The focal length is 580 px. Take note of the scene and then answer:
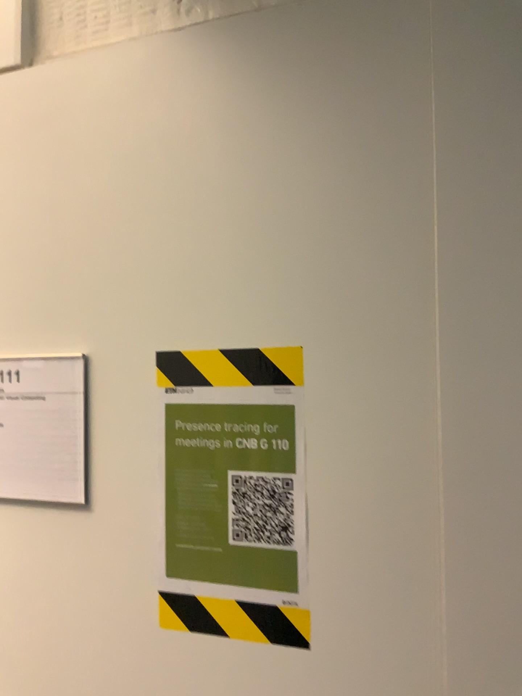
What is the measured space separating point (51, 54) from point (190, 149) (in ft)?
1.06

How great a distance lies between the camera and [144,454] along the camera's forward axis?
0.80 meters

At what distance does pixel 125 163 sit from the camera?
82 cm

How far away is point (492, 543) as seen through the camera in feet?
2.12

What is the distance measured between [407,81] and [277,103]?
16 cm

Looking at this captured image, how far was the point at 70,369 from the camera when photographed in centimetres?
84

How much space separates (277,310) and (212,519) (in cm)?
29

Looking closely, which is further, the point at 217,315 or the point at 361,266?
the point at 217,315

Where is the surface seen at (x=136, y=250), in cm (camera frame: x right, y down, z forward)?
(-17, -13, 81)

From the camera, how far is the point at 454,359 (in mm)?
658

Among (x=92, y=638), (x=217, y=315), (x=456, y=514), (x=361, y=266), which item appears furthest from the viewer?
(x=92, y=638)

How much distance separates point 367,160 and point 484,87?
0.15 meters

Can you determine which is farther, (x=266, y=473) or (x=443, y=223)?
(x=266, y=473)

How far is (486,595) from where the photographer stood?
2.11ft

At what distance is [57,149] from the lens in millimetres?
866

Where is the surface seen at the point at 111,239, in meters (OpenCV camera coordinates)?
(-0.21, -0.14, 0.83)

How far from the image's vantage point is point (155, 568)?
790 millimetres

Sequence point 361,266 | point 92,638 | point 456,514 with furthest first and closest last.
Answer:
point 92,638, point 361,266, point 456,514

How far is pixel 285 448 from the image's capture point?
0.73 metres

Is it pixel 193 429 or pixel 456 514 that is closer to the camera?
pixel 456 514

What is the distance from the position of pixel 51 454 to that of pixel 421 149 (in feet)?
2.13

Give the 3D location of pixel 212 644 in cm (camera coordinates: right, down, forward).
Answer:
(-6, 39, 75)

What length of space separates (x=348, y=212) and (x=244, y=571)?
472 mm
